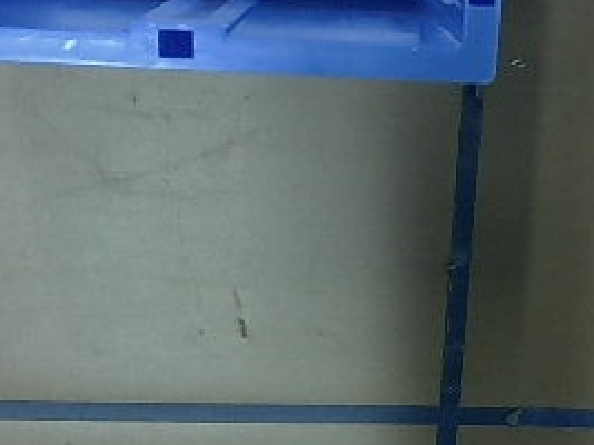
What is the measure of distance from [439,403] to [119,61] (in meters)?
0.259

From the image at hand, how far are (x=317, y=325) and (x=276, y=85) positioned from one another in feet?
0.384

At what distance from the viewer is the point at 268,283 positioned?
0.495 metres

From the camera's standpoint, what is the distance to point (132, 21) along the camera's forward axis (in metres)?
0.360

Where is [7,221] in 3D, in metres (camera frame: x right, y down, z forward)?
(-0.130, -0.001, 0.492)

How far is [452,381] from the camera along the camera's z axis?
0.504m

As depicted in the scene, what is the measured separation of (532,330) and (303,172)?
0.447ft

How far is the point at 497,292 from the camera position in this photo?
0.490 metres

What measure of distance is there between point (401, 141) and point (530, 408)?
15.1 cm

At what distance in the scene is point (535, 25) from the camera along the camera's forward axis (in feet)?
1.494

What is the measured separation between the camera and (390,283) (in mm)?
492

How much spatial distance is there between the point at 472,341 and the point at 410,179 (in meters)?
0.088

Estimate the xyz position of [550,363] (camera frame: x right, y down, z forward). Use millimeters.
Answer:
(125, 70, 499)

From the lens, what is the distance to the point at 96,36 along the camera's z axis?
1.077ft

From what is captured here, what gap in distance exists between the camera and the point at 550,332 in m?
0.495

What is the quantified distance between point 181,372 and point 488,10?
0.857 feet

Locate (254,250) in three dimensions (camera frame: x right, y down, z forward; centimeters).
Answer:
(-1.9, 1.3, 49.0)

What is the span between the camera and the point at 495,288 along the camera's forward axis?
49.0 centimetres
